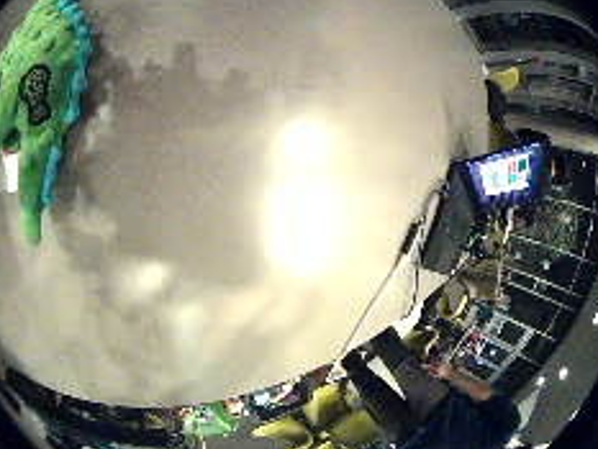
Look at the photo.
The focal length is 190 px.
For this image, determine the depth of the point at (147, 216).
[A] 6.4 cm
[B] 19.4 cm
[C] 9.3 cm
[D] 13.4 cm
D
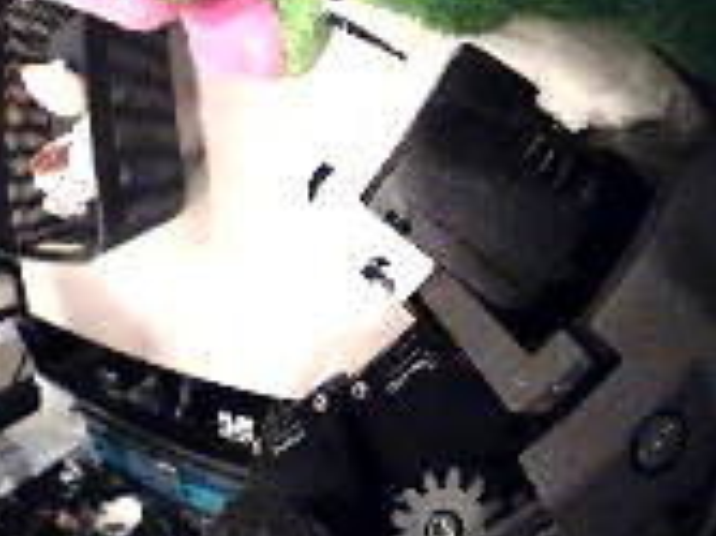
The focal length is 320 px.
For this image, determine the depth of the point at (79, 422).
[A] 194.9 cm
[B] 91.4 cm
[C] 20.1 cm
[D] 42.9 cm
D
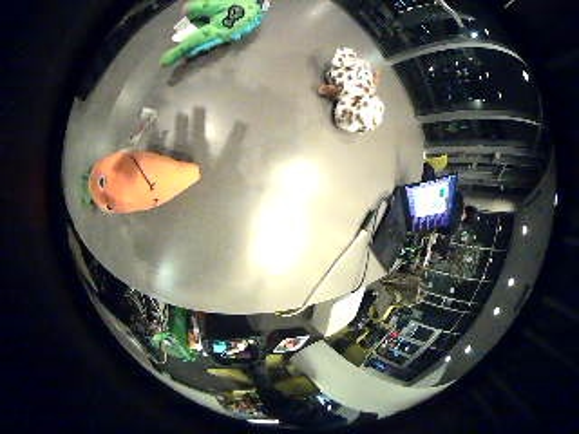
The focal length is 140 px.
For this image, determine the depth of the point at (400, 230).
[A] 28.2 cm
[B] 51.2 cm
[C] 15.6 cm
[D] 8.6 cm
B
